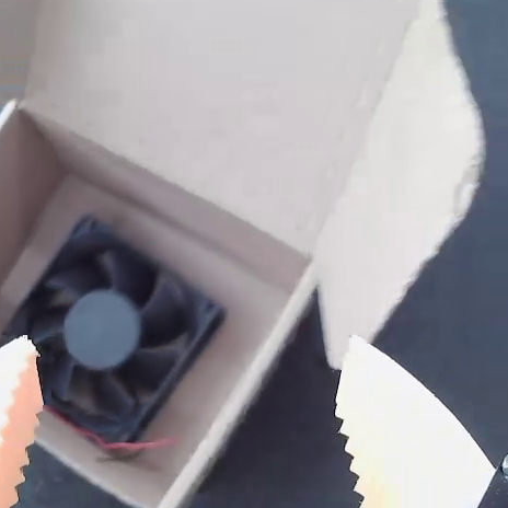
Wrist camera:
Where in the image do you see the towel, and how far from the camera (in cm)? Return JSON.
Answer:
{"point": null, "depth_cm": null}
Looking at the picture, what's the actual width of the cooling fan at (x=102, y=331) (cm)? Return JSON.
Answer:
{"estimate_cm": 9.1}
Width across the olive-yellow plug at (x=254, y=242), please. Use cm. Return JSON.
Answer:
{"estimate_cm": null}
